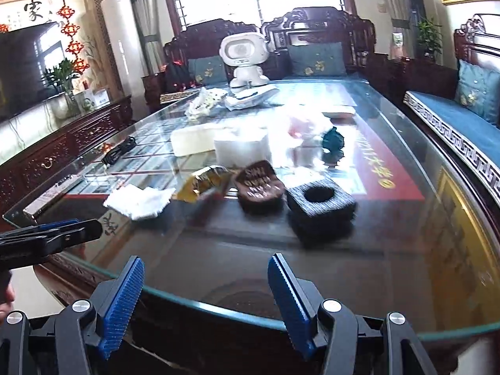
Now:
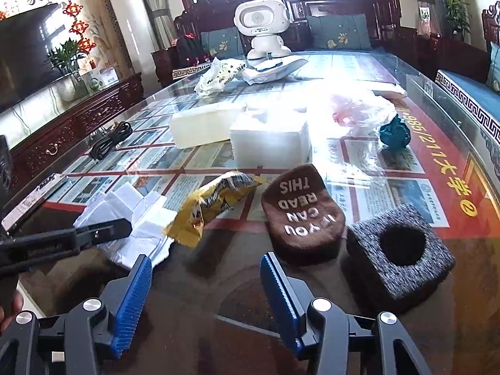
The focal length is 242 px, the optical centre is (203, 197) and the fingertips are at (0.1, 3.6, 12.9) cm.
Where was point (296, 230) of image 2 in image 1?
[254, 195]
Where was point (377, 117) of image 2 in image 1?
[318, 130]
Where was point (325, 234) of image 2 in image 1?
[272, 195]
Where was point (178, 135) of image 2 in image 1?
[176, 146]
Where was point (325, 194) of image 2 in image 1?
[274, 177]
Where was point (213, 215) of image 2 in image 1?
[204, 189]
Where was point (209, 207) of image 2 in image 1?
[202, 182]
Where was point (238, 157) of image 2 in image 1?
[220, 160]
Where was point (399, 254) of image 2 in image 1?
[316, 198]
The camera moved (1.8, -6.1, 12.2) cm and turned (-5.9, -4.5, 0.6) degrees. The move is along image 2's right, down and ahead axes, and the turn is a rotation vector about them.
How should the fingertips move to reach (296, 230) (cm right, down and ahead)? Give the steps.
Same point in image 1: (254, 195)
Lens distortion: small
Without the rotation = (254, 195) rotated by (5.9, 4.5, -0.6) degrees = (274, 169)
Disparity in y = 169 - 230 = -61 px
Pixels from centre = 169 - 197 = -28 px
Depth = (focal length * move down - pixels from centre * move ahead) / disparity = (242 * (-6.1) - (-28) * 12.2) / (-61) = (-1476.2 - (-341.6)) / (-61) = -1134.6 / (-61) = 18.6 cm
Right of the camera ≈ 7.6 cm
Down from the camera ≈ 2.7 cm
Offset = (right, down, depth) - fingertips = (7.6, 2.7, 18.6) - (0.1, 3.6, 12.9) = (7.5, -0.9, 5.7) cm
Between the fingers? no
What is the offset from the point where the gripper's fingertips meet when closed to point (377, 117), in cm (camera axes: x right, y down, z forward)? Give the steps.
Same point in image 1: (318, 130)
Lens distortion: too large to triangulate
Depth by eye ≈ 22.4 cm
Right of the camera ≈ 21.0 cm
Down from the camera ≈ -9.6 cm
Offset = (right, down, depth) - fingertips = (21.0, -9.6, 22.4) - (0.1, 3.6, 12.9) = (20.9, -13.2, 9.5) cm
Between the fingers? no
